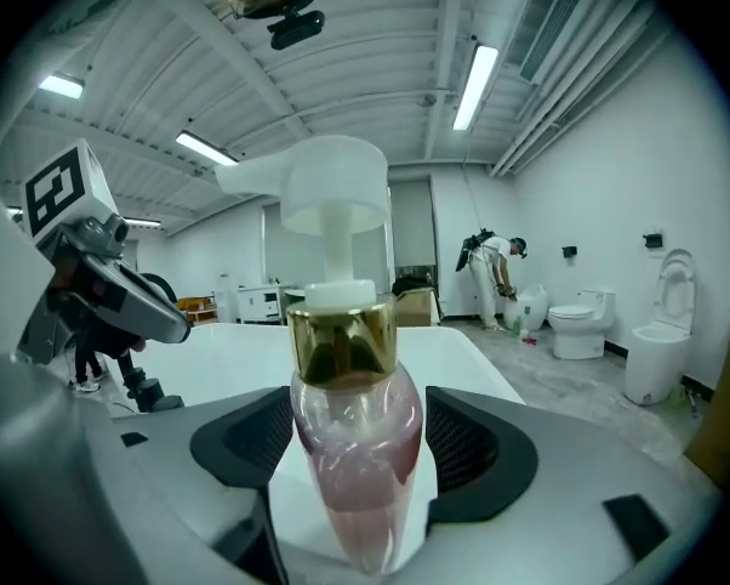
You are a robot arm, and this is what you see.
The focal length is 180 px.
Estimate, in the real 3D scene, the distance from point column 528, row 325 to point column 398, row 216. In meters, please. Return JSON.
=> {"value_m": 2.483}
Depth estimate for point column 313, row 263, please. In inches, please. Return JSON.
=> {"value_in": 125.5}
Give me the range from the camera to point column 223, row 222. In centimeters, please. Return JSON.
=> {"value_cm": 339.1}
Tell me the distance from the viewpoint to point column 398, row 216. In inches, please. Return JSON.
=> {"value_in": 116.2}
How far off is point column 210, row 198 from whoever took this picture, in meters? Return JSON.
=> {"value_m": 2.918}
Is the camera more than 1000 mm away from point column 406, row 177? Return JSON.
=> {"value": true}
